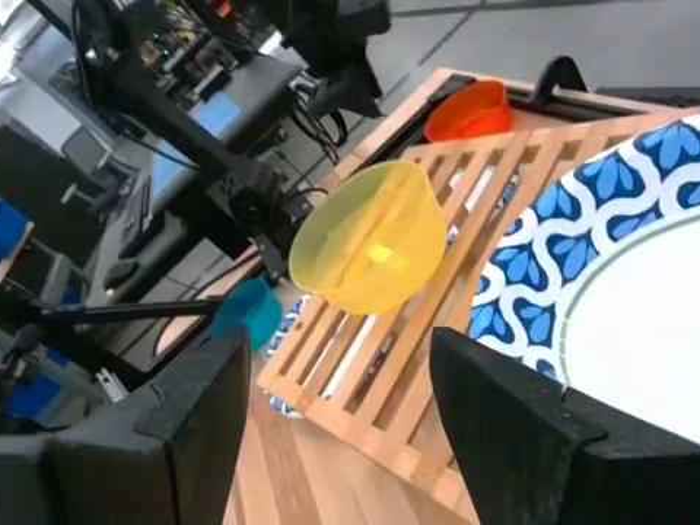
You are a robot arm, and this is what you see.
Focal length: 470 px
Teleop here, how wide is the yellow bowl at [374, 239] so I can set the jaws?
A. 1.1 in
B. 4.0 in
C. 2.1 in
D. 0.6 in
B
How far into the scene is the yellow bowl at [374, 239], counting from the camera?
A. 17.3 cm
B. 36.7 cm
B
